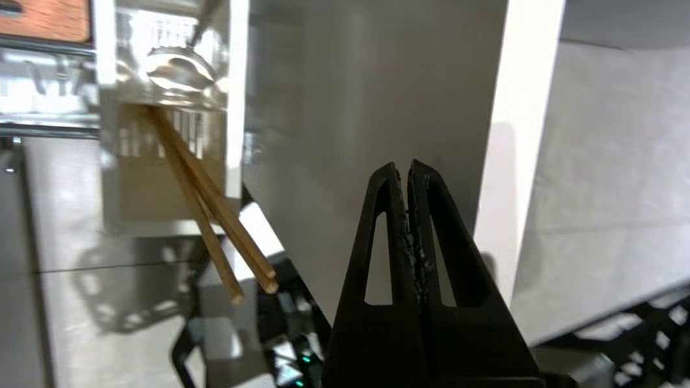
the spot at (285, 383) distance from viewpoint = 0.847 m
measured depth of the spot at (91, 219) = 0.832 m
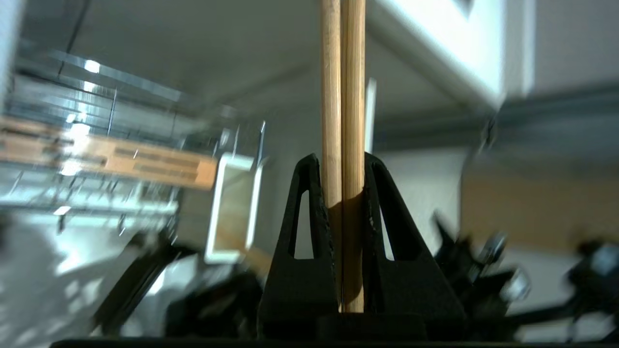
the spot at (230, 246) distance from viewpoint = 0.506 m
measured depth of the spot at (121, 41) = 0.475 m
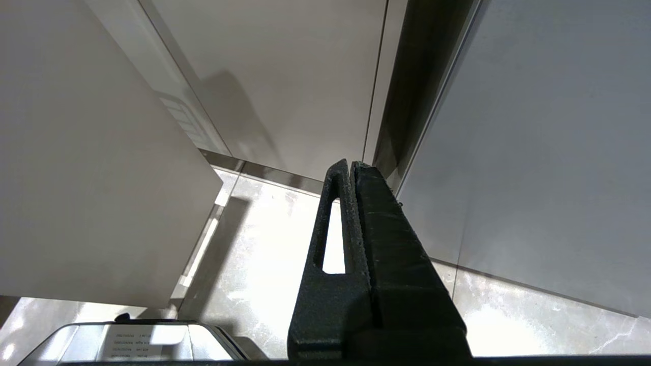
the spot at (496, 69) distance from viewpoint = 0.262 m
measured depth of the spot at (70, 319) = 0.763 m
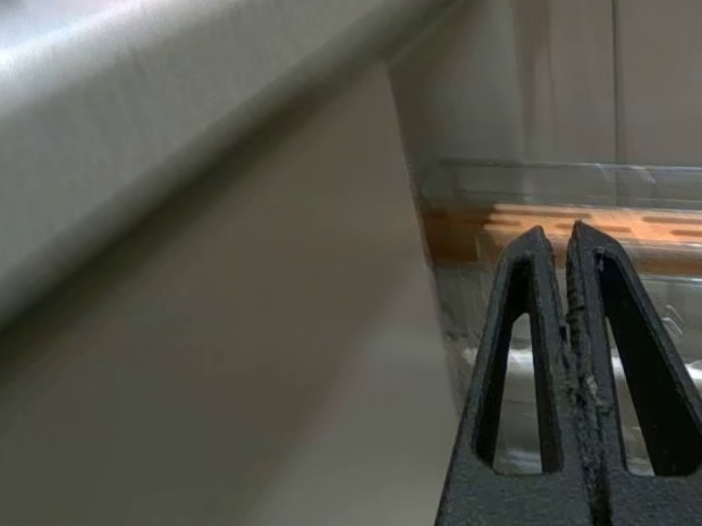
the spot at (116, 14) distance from viewpoint = 0.213 m
measured depth of the spot at (397, 194) = 0.453 m
